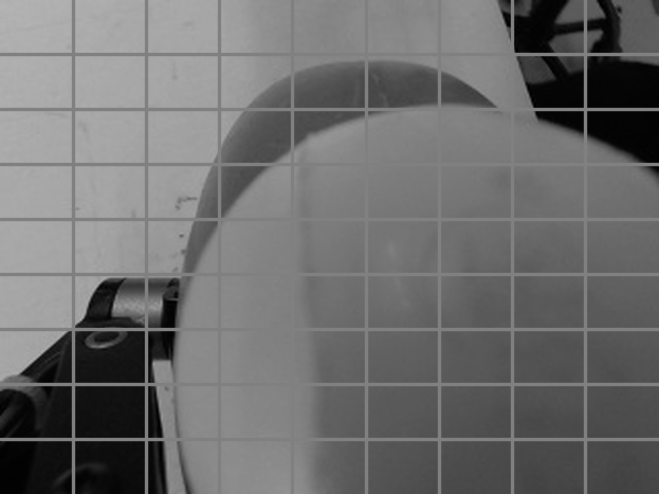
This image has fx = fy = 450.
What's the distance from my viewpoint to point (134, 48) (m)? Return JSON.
{"result_m": 0.314}

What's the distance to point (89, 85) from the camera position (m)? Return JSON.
{"result_m": 0.308}

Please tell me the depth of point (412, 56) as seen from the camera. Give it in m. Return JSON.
{"result_m": 0.312}

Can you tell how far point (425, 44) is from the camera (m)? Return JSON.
{"result_m": 0.314}

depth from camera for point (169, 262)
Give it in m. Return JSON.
{"result_m": 0.280}

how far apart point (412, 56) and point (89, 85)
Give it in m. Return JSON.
{"result_m": 0.228}

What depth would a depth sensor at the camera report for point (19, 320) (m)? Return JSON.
{"result_m": 0.271}

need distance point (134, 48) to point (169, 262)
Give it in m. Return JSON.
{"result_m": 0.161}

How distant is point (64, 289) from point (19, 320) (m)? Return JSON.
{"result_m": 0.033}

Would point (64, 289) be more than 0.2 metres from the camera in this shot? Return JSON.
{"result": true}

